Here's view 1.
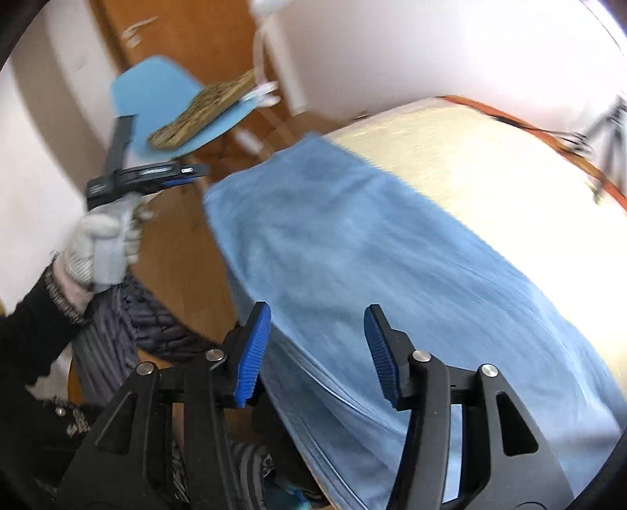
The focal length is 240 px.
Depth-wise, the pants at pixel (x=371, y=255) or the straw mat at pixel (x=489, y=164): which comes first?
pants
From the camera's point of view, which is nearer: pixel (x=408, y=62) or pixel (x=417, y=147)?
pixel (x=417, y=147)
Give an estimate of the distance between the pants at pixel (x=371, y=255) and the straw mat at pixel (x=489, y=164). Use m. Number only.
0.226
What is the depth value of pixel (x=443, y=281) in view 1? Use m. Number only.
0.178
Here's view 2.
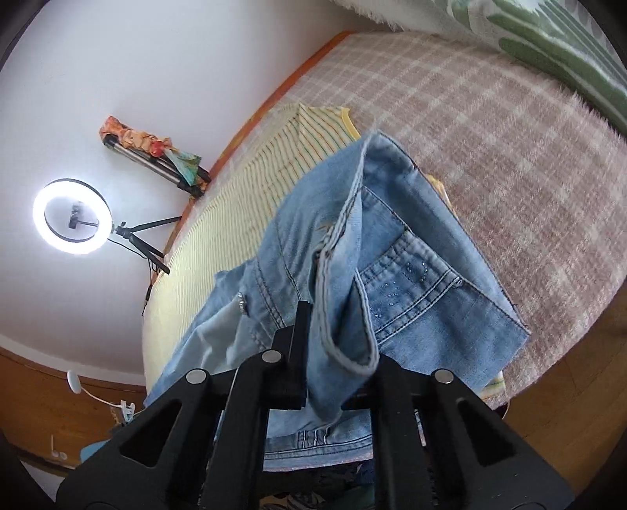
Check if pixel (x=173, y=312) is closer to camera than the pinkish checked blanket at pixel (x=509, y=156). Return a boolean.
false
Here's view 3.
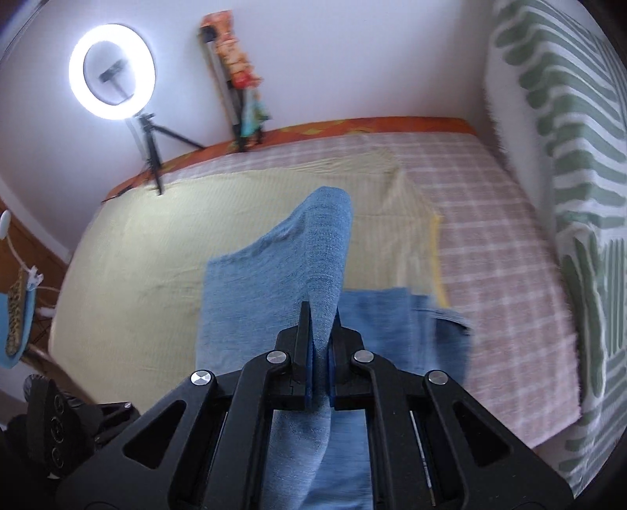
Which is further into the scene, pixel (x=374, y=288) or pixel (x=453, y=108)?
pixel (x=453, y=108)
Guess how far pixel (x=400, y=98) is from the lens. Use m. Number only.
0.473
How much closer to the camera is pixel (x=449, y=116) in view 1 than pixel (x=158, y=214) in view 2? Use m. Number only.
0.242
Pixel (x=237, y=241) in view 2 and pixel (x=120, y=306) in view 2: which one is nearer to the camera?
pixel (x=237, y=241) in view 2
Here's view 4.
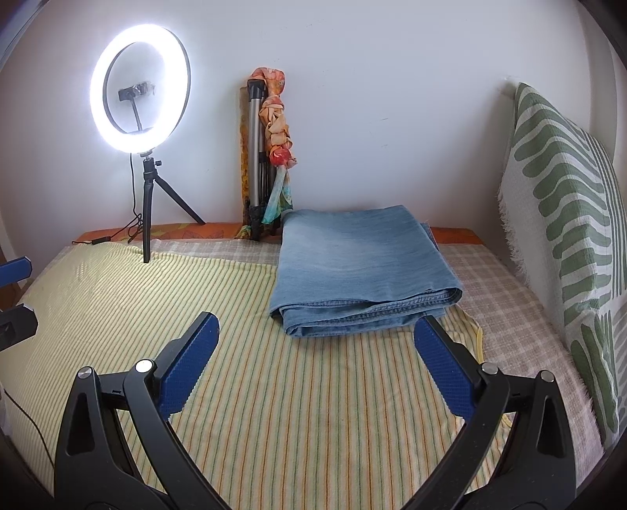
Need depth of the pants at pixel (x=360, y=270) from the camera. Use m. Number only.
0.335
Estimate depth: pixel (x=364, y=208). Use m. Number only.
0.529
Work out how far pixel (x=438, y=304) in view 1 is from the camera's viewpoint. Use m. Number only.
0.168
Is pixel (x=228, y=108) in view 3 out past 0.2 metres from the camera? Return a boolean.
true
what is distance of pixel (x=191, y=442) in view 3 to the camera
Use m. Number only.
0.040
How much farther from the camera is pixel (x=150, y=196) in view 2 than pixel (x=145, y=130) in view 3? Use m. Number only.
0.146
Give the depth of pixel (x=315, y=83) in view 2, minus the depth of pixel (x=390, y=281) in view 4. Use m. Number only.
0.060
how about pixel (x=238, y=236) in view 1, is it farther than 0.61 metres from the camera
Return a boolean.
false
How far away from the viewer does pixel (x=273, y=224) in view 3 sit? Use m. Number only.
0.365
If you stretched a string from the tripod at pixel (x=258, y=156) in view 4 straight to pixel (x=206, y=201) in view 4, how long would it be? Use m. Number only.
0.175
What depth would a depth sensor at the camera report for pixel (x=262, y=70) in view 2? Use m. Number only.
0.465
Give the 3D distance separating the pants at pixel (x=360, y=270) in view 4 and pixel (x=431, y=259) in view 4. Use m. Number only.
0.108
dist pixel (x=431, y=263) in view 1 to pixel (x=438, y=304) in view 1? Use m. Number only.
0.038
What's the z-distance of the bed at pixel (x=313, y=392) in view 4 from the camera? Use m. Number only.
0.229
